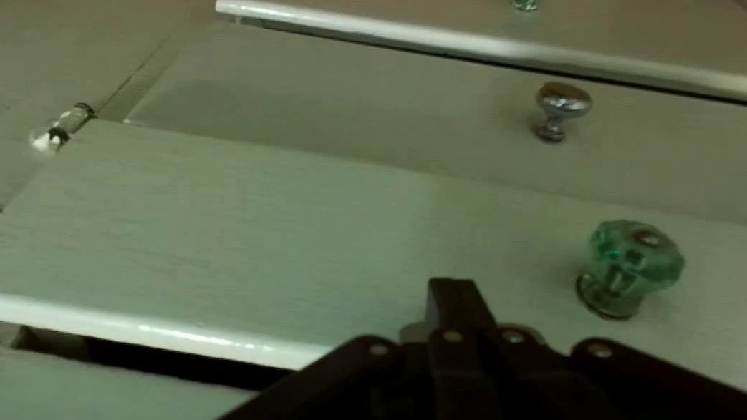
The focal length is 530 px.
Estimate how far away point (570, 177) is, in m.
0.279
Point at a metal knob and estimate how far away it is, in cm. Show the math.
Pixel: (561, 106)
Edges: (562, 140), (564, 83)
Size in the image = √((564 − 562)² + (140 − 83)²) = 57 px
True size ≈ 3.1 cm
Distance = focal length × true size / size in the image = 530 × 3.1 / 57 = 28.8 cm
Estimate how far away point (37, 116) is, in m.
0.287
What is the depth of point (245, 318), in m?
0.167
